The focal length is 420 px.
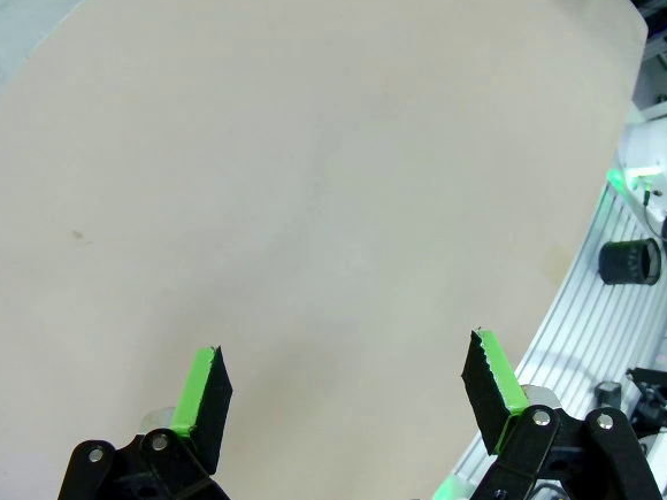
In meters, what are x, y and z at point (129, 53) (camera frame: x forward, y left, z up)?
(0.336, 0.195, 0.189)

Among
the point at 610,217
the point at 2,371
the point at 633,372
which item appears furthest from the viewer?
the point at 610,217

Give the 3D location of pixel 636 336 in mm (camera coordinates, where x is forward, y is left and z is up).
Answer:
(683, -621, -177)

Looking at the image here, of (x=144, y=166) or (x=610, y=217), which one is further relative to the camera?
(x=610, y=217)

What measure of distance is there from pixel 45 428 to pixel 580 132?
2.305 ft

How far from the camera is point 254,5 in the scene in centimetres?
37.1

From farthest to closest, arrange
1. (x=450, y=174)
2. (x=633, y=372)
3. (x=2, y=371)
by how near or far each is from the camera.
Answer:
1. (x=633, y=372)
2. (x=450, y=174)
3. (x=2, y=371)

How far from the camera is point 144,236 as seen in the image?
13.12 inches

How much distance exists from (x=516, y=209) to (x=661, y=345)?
0.65 meters

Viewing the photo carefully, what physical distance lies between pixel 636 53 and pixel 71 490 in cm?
87.7

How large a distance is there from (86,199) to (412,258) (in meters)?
0.31

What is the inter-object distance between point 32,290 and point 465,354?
418 mm

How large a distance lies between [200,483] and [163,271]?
0.29 m

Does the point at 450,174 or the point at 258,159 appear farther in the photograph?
the point at 450,174

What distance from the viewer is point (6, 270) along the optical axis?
29.5cm

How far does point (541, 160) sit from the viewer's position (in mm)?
452

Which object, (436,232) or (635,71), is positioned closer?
(436,232)

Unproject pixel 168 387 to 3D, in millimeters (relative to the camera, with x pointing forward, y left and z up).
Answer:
(330, 143, -120)

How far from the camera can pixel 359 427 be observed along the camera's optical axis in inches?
14.70

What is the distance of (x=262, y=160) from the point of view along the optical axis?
1.197 ft

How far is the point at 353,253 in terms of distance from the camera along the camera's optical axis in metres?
0.38

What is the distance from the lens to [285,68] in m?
0.38

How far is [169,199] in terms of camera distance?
341mm
